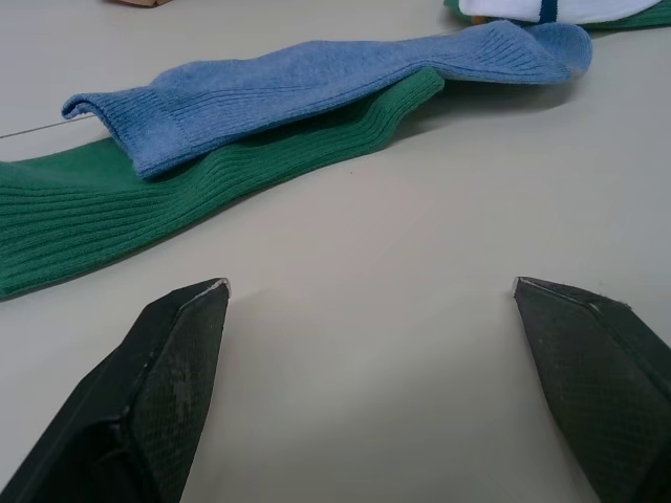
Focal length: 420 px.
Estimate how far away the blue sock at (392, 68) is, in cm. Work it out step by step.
True size: about 19.9 cm
Opposite edges: (111, 133), (577, 26)
Size in the image = sqrt((577 - 111)^2 + (133 - 26)^2) = 478 px
Distance = focal length * true size / size in the image = 420 * 19.9 / 478 = 17.5 cm
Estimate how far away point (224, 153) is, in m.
0.15
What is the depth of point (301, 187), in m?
0.15
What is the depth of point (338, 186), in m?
0.15
